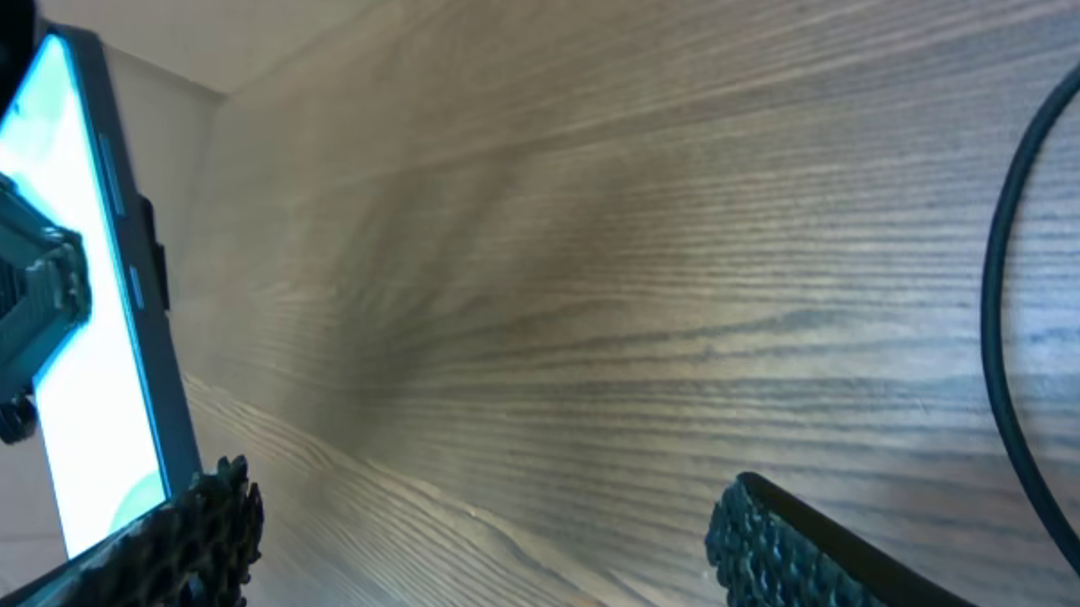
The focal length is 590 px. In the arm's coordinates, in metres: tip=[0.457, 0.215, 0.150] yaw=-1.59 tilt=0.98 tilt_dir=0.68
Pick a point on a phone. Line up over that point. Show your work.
Phone: pixel (107, 386)
Spot straight below the gripper: (815, 469)
Gap right in the picture ≈ -0.096 m
Gap up in the picture ≈ 0.022 m
Picture right, in the arm's axes = (cos(yaw), sin(yaw)) = (cos(-1.59), sin(-1.59)) = (-0.019, -1.000)
Picture up, in the arm's axes = (-sin(yaw), cos(yaw)) = (1.000, -0.019)
Move = gap right · picture right + gap up · picture up = -0.096 · (-0.019, -1.000) + 0.022 · (1.000, -0.019) = (0.024, 0.096) m
Goal = tip + move = (0.457, 0.215) + (0.024, 0.096) = (0.481, 0.311) m
Distance to move = √(0.024² + 0.096²) = 0.099 m
Lined up before the move (within 0.02 m)? 0.099 ≥ 0.02, so no
